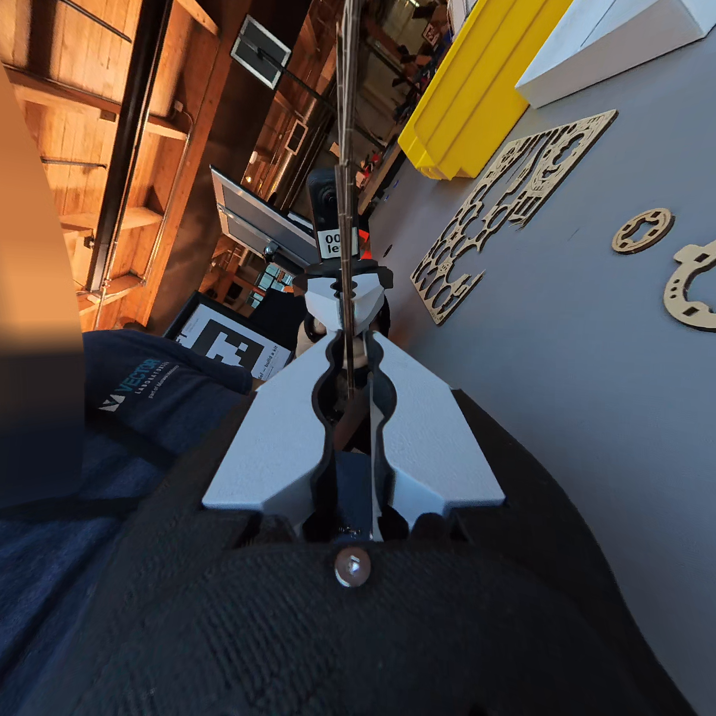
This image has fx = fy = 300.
What distance is the sheet near (346, 201) from the camera at? Reply in plain English.
=> The depth of the sheet near (346, 201) is 13 cm.
What distance is the cut-out panel near (503, 209) from the camera at? Reply in plain English.
=> The depth of the cut-out panel near (503, 209) is 27 cm.
What distance is the spot at pixel (159, 174) from the camera at? Reply in plain English.
=> The depth of the spot at pixel (159, 174) is 448 cm.
What distance is the spot at pixel (322, 226) from the camera at? Reply in plain English.
=> The depth of the spot at pixel (322, 226) is 29 cm.
